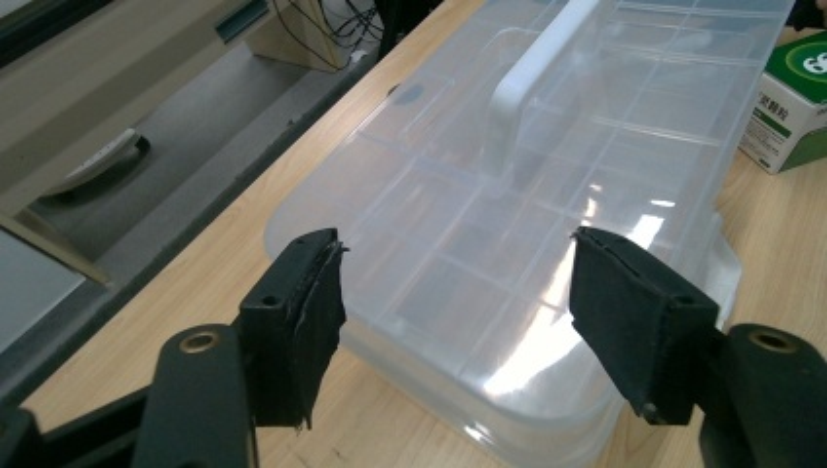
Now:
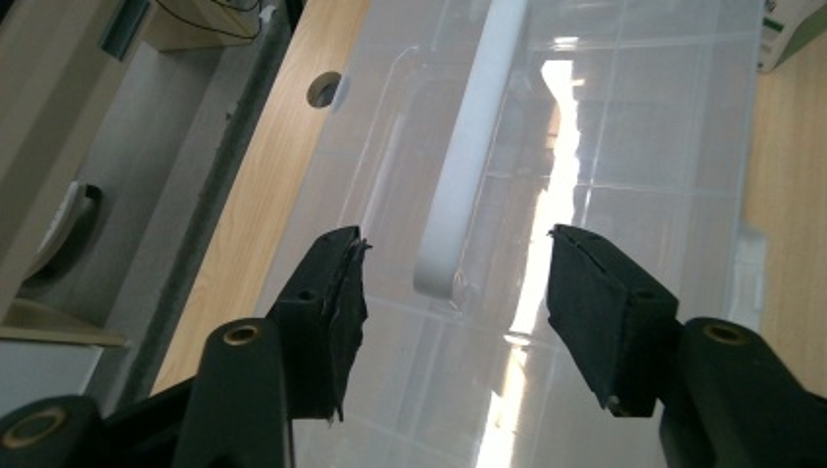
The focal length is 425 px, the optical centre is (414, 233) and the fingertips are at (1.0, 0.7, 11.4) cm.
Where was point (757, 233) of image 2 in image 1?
[736, 263]
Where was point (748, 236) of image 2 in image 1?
[727, 264]
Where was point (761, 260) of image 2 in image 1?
[734, 285]
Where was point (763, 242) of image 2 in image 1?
[738, 272]
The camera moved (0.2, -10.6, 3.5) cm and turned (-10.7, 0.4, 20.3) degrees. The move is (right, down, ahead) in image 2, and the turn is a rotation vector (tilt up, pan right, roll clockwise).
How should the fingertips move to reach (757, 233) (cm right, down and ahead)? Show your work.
Match in image 1: (736, 263)
Lens distortion: small
Without the rotation = (736, 263) rotated by (10.7, -0.4, -20.3) degrees = (717, 69)
Disparity in y = 69 - 233 = -164 px
Pixels from centre = 69 - 233 = -164 px
Depth = (focal length * move down - pixels from centre * move ahead) / disparity = (425 * (-10.6) - (-164) * 3.5) / (-164) = (-4505 - (-574)) / (-164) = -3931 / (-164) = 24.0 cm
Right of the camera ≈ 19.6 cm
Down from the camera ≈ 0.0 cm
From the fingertips = (right, down, depth) - fingertips = (19.6, 0.0, 24.0) - (1.0, 0.7, 11.4) = (18.6, -0.7, 12.6) cm
Between the fingers? no
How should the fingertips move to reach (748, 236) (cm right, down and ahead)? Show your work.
Match in image 1: (727, 264)
Lens distortion: small
Without the rotation = (727, 264) rotated by (10.7, -0.4, -20.3) degrees = (708, 73)
Disparity in y = 73 - 236 = -163 px
Pixels from centre = 73 - 233 = -160 px
Depth = (focal length * move down - pixels from centre * move ahead) / disparity = (425 * (-10.6) - (-160) * 3.5) / (-163) = (-4505 - (-560)) / (-163) = -3945 / (-163) = 24.2 cm
Right of the camera ≈ 19.2 cm
Down from the camera ≈ 0.2 cm
From the fingertips = (right, down, depth) - fingertips = (19.2, 0.2, 24.2) - (1.0, 0.7, 11.4) = (18.2, -0.5, 12.8) cm
Between the fingers? no
